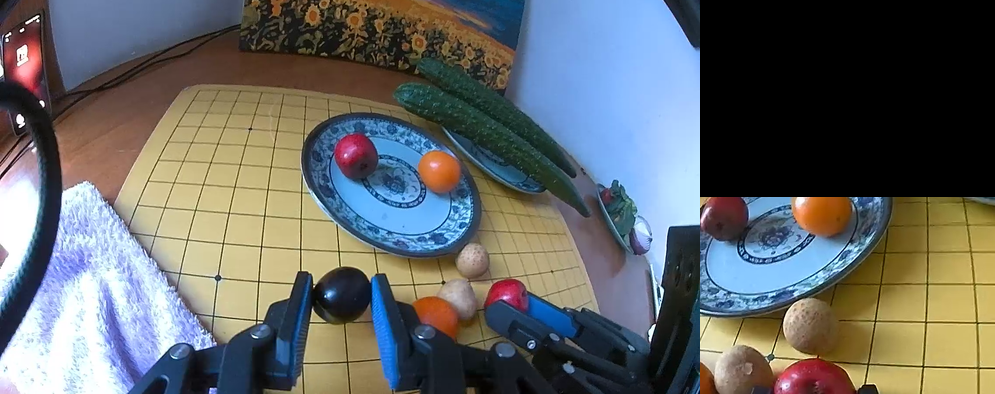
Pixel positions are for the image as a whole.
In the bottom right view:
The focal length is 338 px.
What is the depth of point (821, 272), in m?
0.177
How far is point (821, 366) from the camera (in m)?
0.114
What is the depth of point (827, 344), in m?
0.144
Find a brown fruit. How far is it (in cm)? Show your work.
Location: (742, 373)
Opposite edges: (718, 392), (764, 356)
Apparent size = √((764 - 718)² + (392 - 356)²) = 58 px
Real size ≈ 2.4 cm
Depth = focal length × real size / apparent size = 338 × 2.4 / 58 = 14.0 cm
